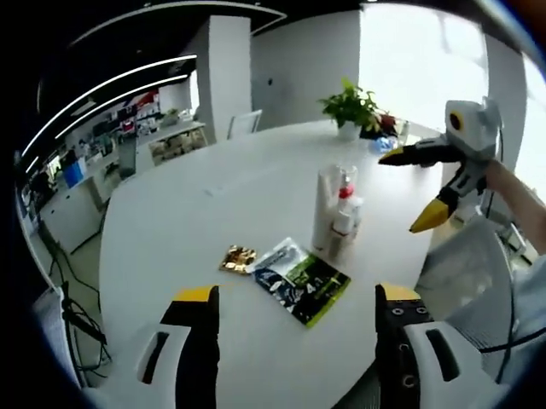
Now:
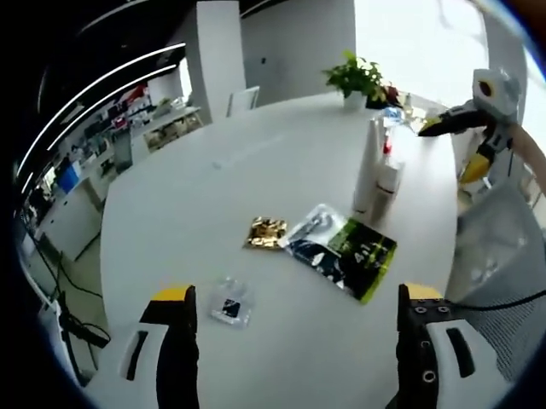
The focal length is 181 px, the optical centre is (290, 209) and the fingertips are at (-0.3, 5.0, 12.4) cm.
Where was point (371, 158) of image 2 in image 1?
[322, 206]
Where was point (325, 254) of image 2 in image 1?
[282, 282]
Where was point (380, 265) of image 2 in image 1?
[330, 297]
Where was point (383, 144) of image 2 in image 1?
[339, 190]
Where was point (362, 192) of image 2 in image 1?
[318, 233]
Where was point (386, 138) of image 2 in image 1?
[346, 183]
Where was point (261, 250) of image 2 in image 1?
[232, 274]
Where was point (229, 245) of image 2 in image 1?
[206, 267]
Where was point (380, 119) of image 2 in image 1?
[333, 170]
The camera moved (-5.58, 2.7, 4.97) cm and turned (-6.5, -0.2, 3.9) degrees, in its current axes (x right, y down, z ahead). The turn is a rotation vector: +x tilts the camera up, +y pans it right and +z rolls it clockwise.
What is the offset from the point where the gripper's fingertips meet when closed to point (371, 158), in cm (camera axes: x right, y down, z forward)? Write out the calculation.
Match in image 1: (322, 206)
Lens distortion: too large to triangulate
Estimated depth ≈ 20.5 cm
Right of the camera ≈ 10.2 cm
Down from the camera ≈ -6.4 cm
Offset = (right, down, depth) - fingertips = (10.2, -6.4, 20.5) - (-0.3, 5.0, 12.4) = (10.5, -11.4, 8.1) cm
Is that point where the fingertips would close? no
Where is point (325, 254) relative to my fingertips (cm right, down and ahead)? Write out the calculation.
Match in image 1: (282, 282)
Lens distortion: small
Corrected for the turn = (282, 282) rotated by (6.5, 0.2, -3.9) degrees = (287, 259)
Disparity in x = 287 - 325 = -38 px
Pixels from centre = 287 - 290 = -3 px
Depth = (focal length × move right - pixels from centre × move ahead) / disparity = (181 × (-5.58) - (-3) × 4.97) / (-38) = (-1009.98 - (-14.91)) / (-38) = -995.07 / (-38) = 26.2 cm
Right of the camera ≈ 5.2 cm
Down from the camera ≈ 6.7 cm
Offset = (right, down, depth) - fingertips = (5.2, 6.7, 26.2) - (-0.3, 5.0, 12.4) = (5.5, 1.7, 13.8) cm
Is that point where the fingertips would close? no
